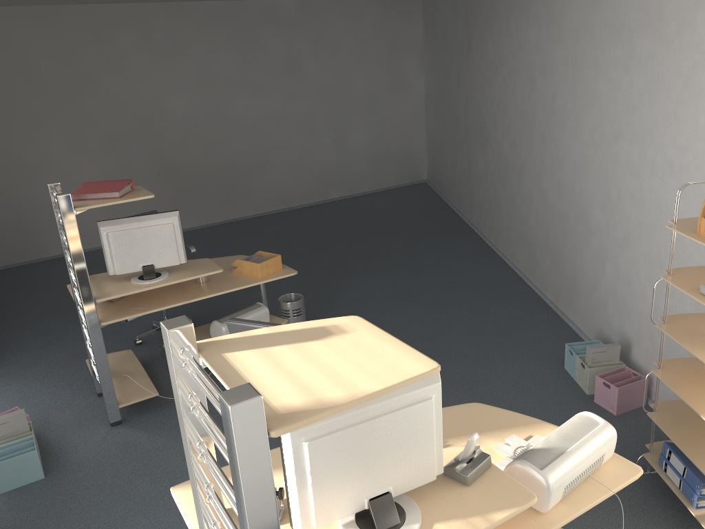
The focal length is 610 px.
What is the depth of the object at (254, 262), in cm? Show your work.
Opposite edges: (236, 273), (280, 255)
Actual size ≈ 35.2 cm
Size in pixels = √((280 − 236)² + (273 − 255)²) = 48 px
Distance from the camera = focal length × actual size / size in pixels = 610 × 35.2 / 48 = 447.3 cm
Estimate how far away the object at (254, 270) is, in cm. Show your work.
Opposite edges: (234, 269), (282, 269)
Actual size ≈ 35.9 cm
Size in pixels = 282 − 234 = 48 px
Distance from the camera = focal length × actual size / size in pixels = 610 × 35.9 / 48 = 456.2 cm
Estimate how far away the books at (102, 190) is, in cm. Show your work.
Opposite edges: (71, 193), (134, 188)
Actual size ≈ 40.4 cm
Size in pixels = √((134 − 71)² + (193 − 188)²) = 63 px
Distance from the camera = focal length × actual size / size in pixels = 610 × 40.4 / 63 = 391.2 cm
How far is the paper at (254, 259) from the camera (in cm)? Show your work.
Opposite edges: (241, 259), (269, 259)
Actual size ≈ 20.6 cm
Size in pixels = 269 − 241 = 28 px
Distance from the camera = focal length × actual size / size in pixels = 610 × 20.6 / 28 = 448.8 cm
